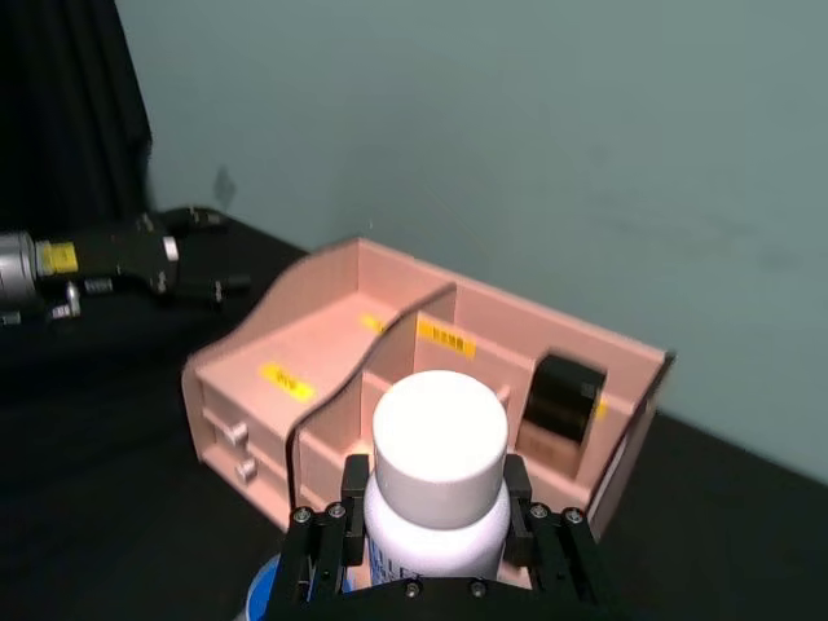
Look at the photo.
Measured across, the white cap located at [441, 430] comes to 3.1 cm.
